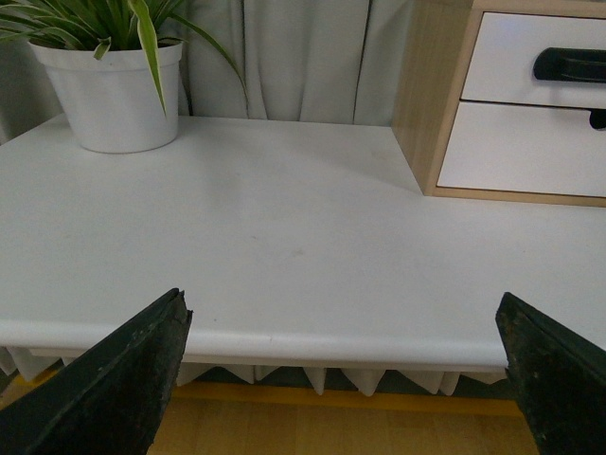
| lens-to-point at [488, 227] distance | 41cm |
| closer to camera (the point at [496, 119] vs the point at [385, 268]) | the point at [385, 268] |
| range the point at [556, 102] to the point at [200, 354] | 42cm |
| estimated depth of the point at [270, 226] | 39cm |
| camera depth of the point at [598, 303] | 32cm |
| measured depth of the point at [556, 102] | 38cm |
